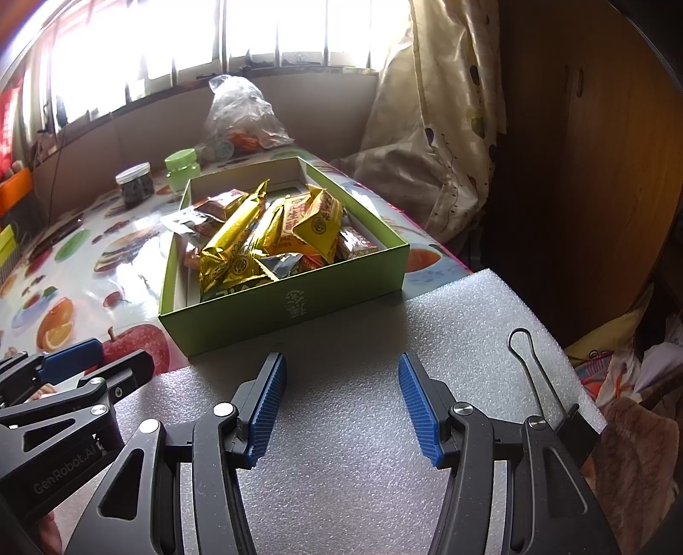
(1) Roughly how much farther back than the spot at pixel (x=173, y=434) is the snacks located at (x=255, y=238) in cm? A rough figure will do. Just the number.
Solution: 12
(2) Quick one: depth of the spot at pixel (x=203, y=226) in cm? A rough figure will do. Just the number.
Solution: 19
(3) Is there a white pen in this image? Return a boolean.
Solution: False
